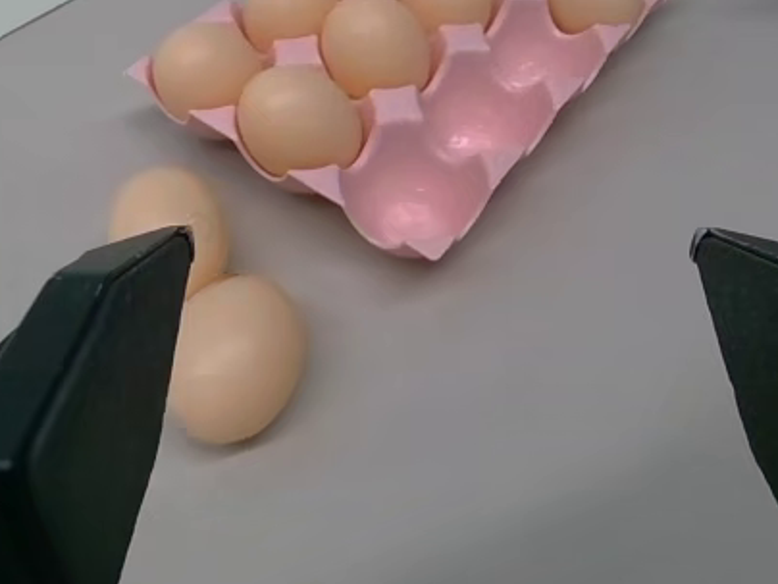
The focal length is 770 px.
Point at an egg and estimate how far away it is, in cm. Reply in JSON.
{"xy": [241, 347], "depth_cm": 19.2}
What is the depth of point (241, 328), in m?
0.194
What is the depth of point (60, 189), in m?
0.258
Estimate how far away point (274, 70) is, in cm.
24.7
